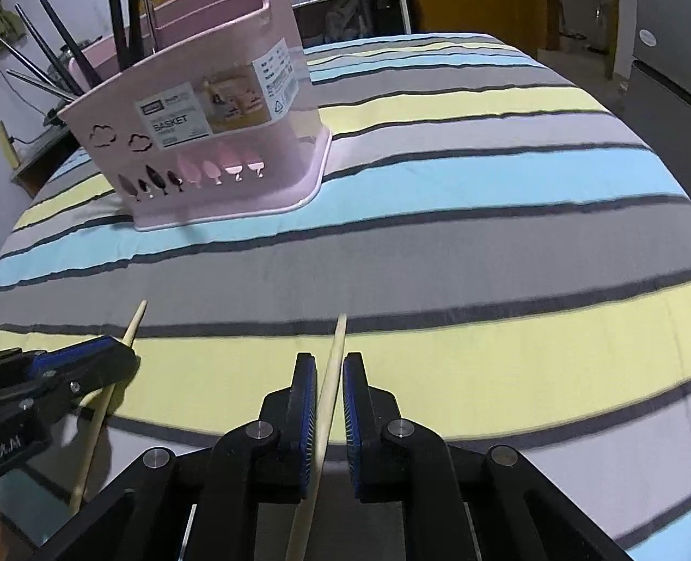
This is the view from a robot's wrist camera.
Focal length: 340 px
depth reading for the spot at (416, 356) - 4.8 in
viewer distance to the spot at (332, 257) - 6.2 in
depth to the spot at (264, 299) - 6.0 in
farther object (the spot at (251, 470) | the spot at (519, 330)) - the spot at (519, 330)
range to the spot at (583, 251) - 5.0 in
